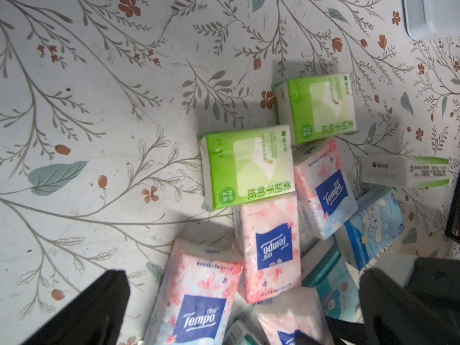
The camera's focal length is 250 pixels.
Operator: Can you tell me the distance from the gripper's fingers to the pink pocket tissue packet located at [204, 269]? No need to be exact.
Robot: 9 cm
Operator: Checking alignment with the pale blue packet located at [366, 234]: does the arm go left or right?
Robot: right
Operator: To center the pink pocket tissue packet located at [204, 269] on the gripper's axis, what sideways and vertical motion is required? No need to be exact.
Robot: left 2 cm, down 6 cm
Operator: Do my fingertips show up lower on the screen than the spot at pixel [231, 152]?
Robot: yes
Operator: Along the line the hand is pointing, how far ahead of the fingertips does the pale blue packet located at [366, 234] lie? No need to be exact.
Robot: 12 cm
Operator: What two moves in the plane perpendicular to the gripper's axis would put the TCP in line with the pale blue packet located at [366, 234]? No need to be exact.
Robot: right 13 cm, down 10 cm
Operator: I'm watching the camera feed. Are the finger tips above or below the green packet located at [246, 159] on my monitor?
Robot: below
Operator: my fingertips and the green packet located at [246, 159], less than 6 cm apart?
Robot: no
